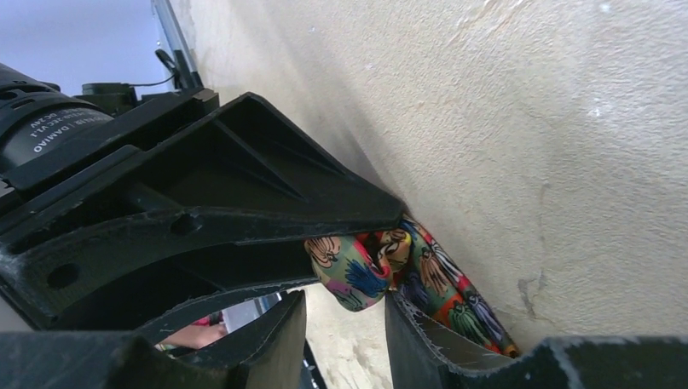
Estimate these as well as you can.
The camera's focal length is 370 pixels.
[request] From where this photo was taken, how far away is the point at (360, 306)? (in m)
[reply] 0.15m
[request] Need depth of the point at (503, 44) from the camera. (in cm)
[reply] 10cm
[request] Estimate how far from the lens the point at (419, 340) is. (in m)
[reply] 0.09m
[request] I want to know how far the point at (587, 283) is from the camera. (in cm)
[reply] 9cm
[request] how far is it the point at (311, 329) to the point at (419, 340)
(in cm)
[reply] 25cm
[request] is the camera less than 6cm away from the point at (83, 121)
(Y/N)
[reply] N
